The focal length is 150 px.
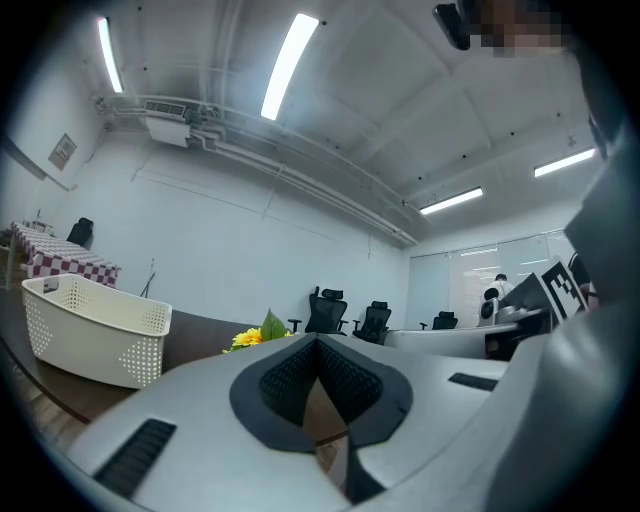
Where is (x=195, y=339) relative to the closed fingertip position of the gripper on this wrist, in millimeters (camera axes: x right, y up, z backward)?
(-472, -267, -321)

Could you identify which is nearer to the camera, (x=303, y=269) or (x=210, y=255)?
(x=210, y=255)

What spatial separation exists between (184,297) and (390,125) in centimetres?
404.7

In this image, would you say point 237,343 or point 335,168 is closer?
point 237,343

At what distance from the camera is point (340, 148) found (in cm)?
249.9

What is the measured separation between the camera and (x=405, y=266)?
3668 millimetres

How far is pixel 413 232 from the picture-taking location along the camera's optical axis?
3.740m

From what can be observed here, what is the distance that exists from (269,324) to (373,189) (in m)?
3.329

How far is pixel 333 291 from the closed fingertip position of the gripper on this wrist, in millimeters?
2079

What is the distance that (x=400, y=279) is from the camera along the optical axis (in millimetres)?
3676

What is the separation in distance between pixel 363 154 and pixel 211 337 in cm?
313.7

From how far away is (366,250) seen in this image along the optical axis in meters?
3.272

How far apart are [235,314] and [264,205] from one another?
1787 mm

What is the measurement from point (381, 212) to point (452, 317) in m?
2.726

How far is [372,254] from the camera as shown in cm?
333.5

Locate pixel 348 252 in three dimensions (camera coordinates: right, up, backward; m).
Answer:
(0.612, 0.049, -3.024)

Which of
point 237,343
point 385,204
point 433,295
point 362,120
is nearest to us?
point 237,343

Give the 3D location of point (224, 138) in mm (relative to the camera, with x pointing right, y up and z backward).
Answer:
(-1429, 1779, -1735)

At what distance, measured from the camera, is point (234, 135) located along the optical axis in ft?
6.363

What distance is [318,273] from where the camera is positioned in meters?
2.654

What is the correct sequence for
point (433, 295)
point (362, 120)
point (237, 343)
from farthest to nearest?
point (433, 295) > point (362, 120) > point (237, 343)

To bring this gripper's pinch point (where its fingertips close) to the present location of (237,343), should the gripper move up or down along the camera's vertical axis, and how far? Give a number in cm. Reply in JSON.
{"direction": "down", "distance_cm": 16.5}

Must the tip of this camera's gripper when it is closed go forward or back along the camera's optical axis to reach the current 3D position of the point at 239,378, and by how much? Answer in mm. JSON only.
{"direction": "back", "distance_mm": 51}

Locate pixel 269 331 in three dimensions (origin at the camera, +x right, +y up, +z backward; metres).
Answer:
(-0.110, -0.173, -0.310)

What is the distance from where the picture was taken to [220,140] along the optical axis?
5.513ft

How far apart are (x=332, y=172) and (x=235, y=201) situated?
199.8 centimetres

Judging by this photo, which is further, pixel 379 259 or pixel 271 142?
pixel 379 259
